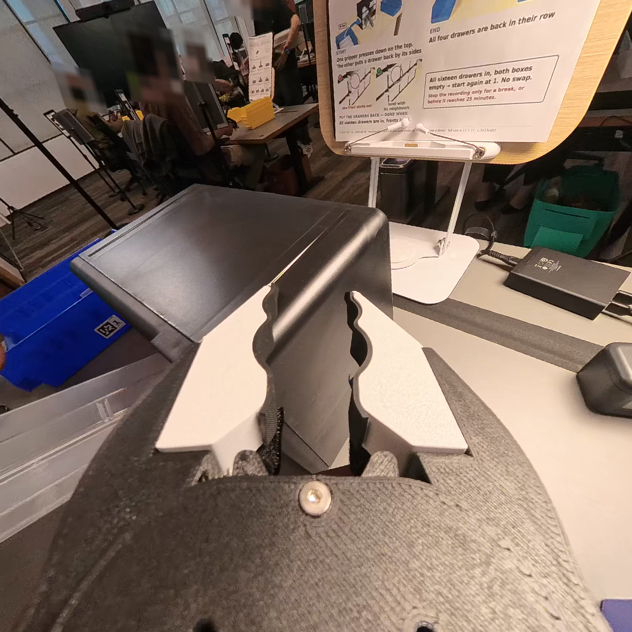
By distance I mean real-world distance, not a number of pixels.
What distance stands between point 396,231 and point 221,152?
216.2 centimetres

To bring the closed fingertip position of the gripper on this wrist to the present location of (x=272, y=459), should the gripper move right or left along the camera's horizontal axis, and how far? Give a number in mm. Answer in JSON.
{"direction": "left", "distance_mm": 23}

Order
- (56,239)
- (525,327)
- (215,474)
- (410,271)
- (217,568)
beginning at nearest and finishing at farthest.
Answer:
(217,568) < (215,474) < (525,327) < (410,271) < (56,239)

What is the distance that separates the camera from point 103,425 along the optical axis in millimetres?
204

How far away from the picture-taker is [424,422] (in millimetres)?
69

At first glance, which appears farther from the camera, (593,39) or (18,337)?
(18,337)

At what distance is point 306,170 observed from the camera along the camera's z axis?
2664 millimetres

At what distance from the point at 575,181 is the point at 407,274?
1559 millimetres

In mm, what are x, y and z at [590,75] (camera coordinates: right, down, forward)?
(244, -214, 236)

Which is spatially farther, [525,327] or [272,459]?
[525,327]

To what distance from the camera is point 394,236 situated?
1.621 feet

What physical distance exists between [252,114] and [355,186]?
108.4 cm

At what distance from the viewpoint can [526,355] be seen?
1.010 feet

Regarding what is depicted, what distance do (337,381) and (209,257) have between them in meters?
0.138

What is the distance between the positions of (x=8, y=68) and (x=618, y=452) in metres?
8.164

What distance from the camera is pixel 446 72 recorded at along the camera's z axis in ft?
0.980

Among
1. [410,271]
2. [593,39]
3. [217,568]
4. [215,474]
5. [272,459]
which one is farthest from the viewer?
[410,271]

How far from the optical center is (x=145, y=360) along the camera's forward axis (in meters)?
0.223

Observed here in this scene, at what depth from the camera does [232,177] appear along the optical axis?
2.254 meters

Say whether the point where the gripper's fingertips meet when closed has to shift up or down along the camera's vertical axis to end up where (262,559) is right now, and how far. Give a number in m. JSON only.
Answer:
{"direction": "down", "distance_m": 0.054}

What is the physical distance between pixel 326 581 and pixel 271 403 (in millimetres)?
39

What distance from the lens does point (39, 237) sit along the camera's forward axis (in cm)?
394.5

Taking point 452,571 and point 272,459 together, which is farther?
point 272,459

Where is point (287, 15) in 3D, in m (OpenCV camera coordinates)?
(-0.330, -3.522, 3.109)

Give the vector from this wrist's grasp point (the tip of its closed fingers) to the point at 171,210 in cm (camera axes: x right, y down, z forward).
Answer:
(-15.0, -9.5, 12.4)

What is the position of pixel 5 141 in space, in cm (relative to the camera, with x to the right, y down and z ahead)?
(-552.1, -310.2, 471.9)

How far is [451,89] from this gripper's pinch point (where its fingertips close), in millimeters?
328
